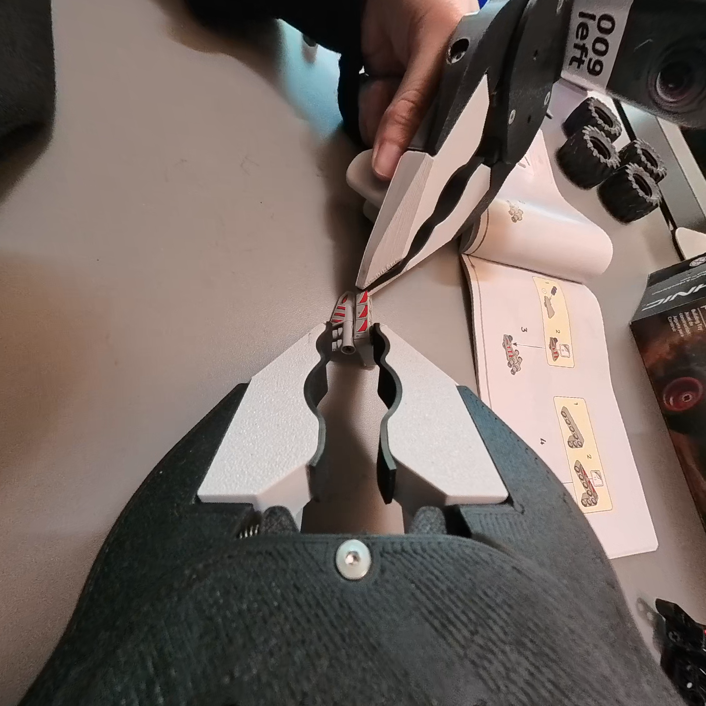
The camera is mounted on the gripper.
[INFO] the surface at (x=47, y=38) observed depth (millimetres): 144
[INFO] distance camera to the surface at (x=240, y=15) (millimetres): 199
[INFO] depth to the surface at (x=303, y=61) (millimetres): 216
